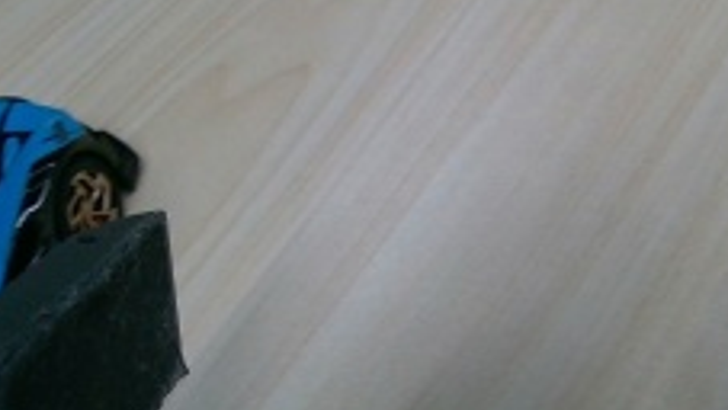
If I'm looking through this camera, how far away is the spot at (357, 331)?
13.7 centimetres.
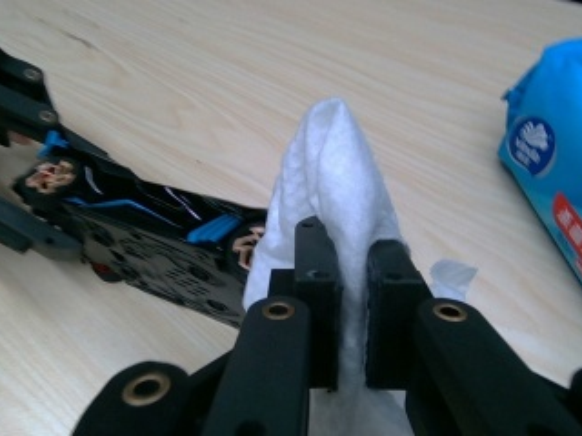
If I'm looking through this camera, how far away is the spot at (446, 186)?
22.8 centimetres.
